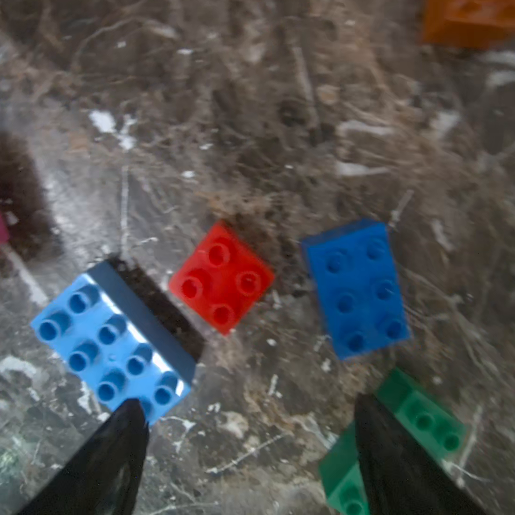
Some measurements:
the dark blue brick located at (348,257) side relative to gripper (left/right) ... right
hand-frame displacement to the green brick located at (429,422) (cm) ... 7.7 to the right / 4.0 down / 2.6 forward
Gripper-view vertical move to the dark blue brick located at (348,257) ... up
